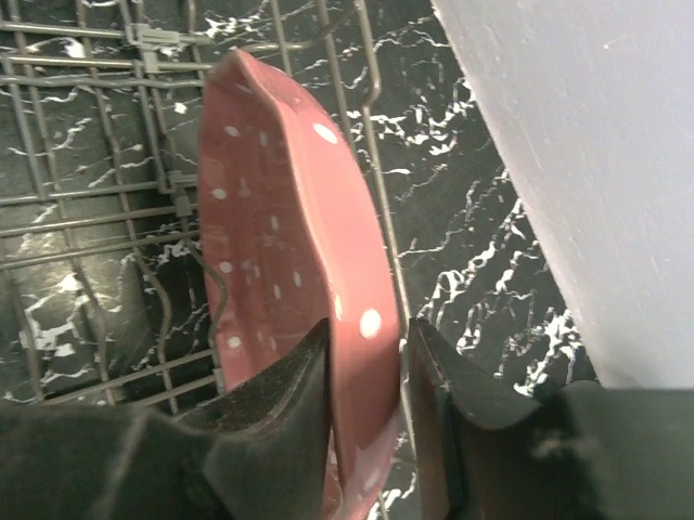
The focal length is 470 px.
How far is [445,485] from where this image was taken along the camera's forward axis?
0.223 ft

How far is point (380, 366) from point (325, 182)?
4.9cm

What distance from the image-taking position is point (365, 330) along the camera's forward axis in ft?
0.382

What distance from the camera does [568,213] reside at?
1.460 ft

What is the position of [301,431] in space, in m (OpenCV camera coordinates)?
(-0.007, 0.026, 0.071)

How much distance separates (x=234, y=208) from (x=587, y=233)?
1.153 ft

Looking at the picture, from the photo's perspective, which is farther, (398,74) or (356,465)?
(398,74)

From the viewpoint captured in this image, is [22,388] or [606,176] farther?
[606,176]

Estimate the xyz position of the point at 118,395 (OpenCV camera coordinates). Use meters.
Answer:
(-0.122, 0.073, 0.259)

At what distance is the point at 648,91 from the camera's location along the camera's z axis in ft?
1.110

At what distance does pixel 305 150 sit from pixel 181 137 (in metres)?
0.194

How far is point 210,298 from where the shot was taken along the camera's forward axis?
0.919 ft

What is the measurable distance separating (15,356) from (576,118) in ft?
1.385

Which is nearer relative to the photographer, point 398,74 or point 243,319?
point 243,319

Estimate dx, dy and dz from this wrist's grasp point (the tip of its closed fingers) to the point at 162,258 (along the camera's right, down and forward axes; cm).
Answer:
(-10.7, -2.0, 12.6)

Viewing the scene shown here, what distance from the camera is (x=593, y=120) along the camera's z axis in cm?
37.9

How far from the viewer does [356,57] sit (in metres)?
0.362

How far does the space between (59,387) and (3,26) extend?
0.591 feet

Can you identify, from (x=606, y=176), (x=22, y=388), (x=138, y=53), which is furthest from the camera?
(x=606, y=176)

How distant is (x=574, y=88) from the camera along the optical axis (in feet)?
1.231

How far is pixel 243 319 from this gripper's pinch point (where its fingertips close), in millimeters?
135

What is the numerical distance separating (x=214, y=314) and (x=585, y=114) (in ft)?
1.091

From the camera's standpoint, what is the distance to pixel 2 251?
9.22 inches

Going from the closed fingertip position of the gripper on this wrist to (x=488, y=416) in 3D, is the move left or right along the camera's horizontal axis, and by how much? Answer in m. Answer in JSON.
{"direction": "right", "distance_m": 0.018}

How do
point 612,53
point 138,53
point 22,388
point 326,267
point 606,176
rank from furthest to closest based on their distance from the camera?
point 606,176
point 612,53
point 138,53
point 22,388
point 326,267

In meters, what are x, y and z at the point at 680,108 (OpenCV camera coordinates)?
(0.247, -0.112, 0.330)

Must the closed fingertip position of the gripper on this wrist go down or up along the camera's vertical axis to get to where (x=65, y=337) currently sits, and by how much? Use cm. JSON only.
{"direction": "down", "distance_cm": 2.1}
